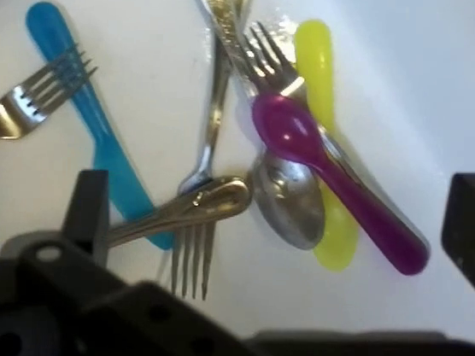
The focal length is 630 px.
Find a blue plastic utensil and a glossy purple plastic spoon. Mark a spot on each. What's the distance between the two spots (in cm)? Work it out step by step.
Blue plastic utensil: at (49, 30), depth ≈ 39.0 cm
Glossy purple plastic spoon: at (284, 121), depth ≈ 38.8 cm
Difference across the image ≈ 15.7 cm
Depth difference = 39.0 − 38.8 = 0.2 cm
Straight-line distance = √(difference across the image² + depth difference²) = √(15.7² + 0.2²) = 15.7 cm
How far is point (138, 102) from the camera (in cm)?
39.8
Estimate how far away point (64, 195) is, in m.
0.39
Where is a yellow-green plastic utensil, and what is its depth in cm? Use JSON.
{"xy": [333, 252], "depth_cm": 40.4}
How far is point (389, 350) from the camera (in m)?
0.09
